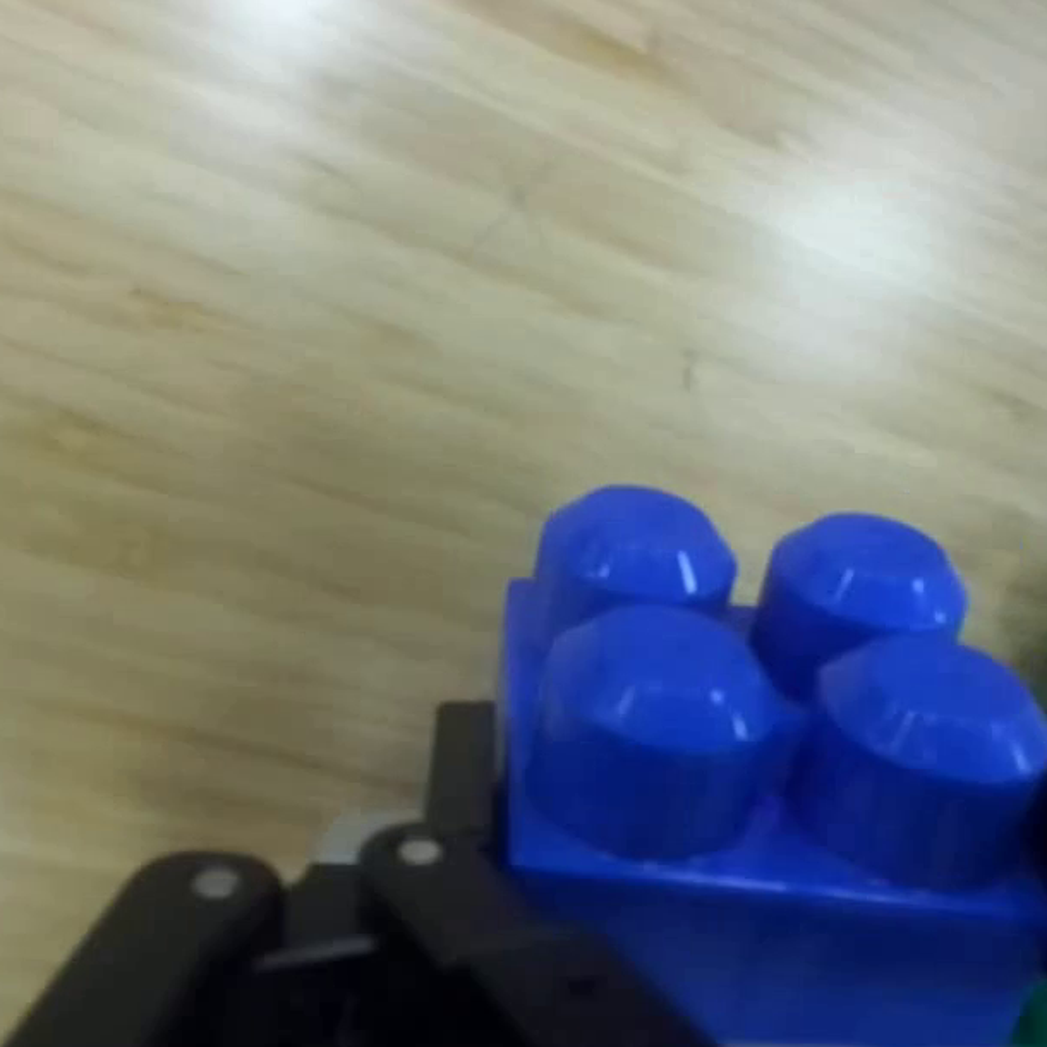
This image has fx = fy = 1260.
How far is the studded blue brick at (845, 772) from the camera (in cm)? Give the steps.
Actual size ~ 5.8 cm
Endpoints: (506, 756), (1037, 782)
Apparent size = sqrt((1037 - 506)**2 + (782 - 756)**2) = 532 px
Depth = focal length * actual size / apparent size = 1260 * 5.8 / 532 = 13.7 cm
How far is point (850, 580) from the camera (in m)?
0.16
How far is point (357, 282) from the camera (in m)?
0.22
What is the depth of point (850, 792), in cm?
13.6
